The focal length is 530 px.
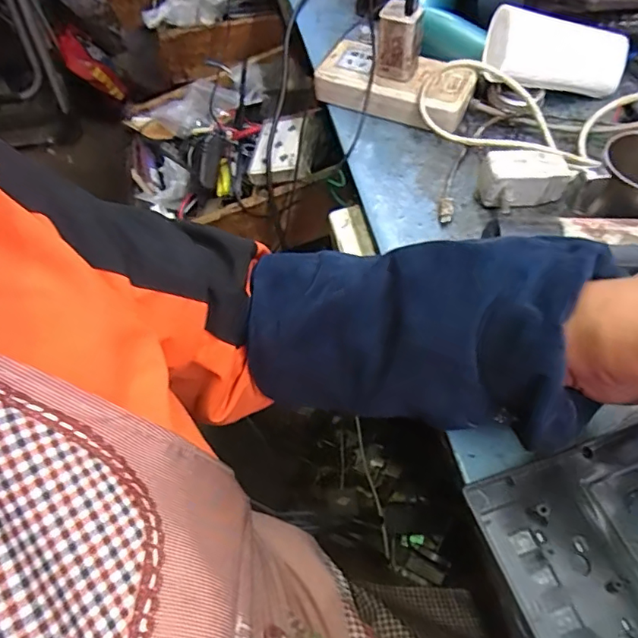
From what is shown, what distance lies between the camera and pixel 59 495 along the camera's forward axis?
20.9cm

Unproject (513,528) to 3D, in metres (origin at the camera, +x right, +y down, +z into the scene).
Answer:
(0.110, 0.118, 0.301)

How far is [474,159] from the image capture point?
0.498 m

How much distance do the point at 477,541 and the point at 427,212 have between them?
0.794 meters

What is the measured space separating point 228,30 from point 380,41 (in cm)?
45.5

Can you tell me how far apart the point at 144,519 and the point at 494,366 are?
17.8 centimetres

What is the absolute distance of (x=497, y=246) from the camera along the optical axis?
29.7cm

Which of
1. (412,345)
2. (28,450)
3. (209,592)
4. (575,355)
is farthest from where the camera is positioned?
(412,345)

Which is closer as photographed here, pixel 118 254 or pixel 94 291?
pixel 94 291

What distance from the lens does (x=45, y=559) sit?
0.196m

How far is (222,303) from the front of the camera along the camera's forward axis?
34.8cm

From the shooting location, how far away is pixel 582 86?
51.6cm

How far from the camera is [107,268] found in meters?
0.295

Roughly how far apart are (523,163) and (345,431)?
80.9 centimetres

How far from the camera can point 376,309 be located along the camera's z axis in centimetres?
31.7

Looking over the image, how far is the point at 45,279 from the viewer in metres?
0.253

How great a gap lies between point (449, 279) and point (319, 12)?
0.526 metres

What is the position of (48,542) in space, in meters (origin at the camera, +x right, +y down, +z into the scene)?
(-0.101, 0.084, 0.200)

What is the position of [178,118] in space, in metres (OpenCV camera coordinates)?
(-0.202, -0.287, 0.761)

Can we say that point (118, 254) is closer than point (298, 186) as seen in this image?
Yes

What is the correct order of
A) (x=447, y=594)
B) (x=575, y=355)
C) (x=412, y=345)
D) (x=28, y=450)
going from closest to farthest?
(x=28, y=450) < (x=575, y=355) < (x=412, y=345) < (x=447, y=594)

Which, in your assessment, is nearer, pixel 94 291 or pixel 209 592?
pixel 209 592

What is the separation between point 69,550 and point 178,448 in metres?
0.074
